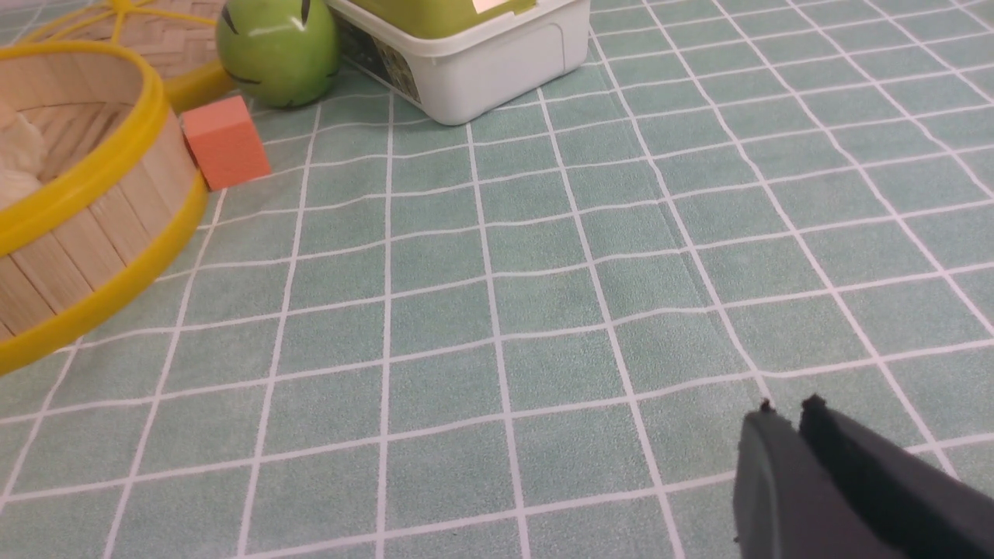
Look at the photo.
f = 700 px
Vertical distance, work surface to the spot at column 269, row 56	1.7 inches
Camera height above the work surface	8.6 inches
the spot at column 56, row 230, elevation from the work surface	2.0 inches
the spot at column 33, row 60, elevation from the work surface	2.4 inches
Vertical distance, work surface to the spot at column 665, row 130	0.0 inches
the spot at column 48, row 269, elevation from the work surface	1.5 inches
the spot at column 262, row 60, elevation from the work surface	1.6 inches
